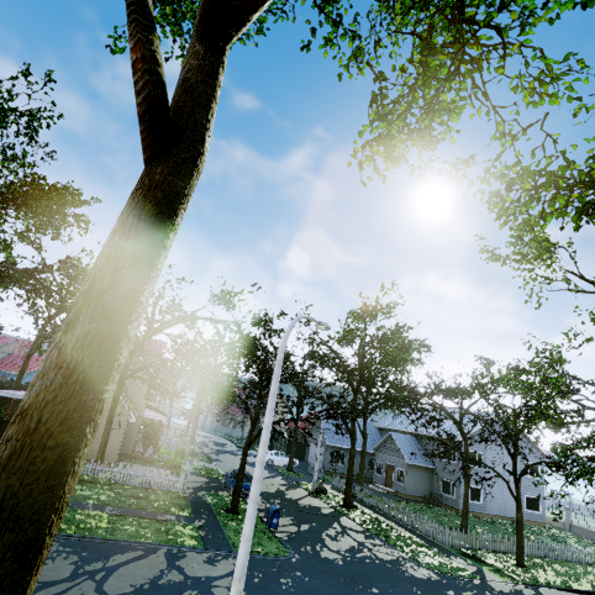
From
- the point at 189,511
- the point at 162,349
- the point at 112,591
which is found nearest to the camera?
the point at 112,591

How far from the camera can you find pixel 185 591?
12.9 meters

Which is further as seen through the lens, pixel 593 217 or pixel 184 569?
pixel 184 569

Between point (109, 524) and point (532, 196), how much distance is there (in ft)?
63.0

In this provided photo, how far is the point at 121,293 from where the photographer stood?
5.36 metres

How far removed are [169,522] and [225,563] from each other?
446 centimetres

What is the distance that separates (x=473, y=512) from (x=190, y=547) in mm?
30971

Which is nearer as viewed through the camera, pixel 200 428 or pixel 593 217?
pixel 593 217

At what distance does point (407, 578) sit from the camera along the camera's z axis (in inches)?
736

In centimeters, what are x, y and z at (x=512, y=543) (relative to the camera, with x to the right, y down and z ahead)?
(1358, 1547, 2692)

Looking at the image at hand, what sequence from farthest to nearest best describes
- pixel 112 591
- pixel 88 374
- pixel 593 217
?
pixel 112 591 > pixel 593 217 > pixel 88 374

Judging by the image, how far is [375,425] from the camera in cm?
5225

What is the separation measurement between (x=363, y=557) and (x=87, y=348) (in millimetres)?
20212

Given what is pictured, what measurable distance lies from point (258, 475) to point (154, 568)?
7562 millimetres

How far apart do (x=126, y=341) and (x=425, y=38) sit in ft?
36.0

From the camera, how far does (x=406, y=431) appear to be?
46.2 m

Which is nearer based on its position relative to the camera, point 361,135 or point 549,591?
point 361,135

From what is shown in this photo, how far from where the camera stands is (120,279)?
17.5ft

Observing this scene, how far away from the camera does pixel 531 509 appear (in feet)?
133

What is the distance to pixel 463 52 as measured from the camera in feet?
32.0

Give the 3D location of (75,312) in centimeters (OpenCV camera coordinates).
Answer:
(-296, 19, 515)

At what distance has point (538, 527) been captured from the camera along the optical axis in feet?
127

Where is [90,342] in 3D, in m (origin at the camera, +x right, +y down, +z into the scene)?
(-2.68, 0.56, 5.04)
